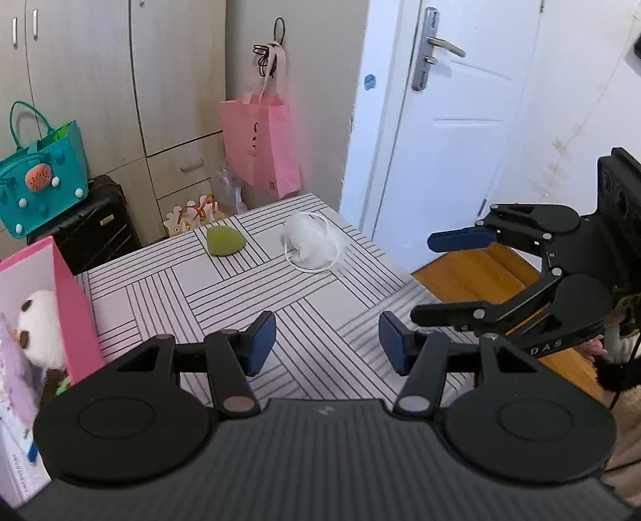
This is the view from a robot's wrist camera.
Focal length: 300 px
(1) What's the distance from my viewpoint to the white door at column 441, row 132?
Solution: 78.0cm
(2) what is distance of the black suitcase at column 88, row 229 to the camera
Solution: 64.9cm
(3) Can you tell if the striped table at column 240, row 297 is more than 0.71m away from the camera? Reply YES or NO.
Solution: NO
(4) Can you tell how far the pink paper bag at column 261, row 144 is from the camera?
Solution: 78.1cm
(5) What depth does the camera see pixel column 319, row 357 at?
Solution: 29.9cm
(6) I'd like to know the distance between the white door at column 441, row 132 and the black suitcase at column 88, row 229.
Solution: 104.6cm
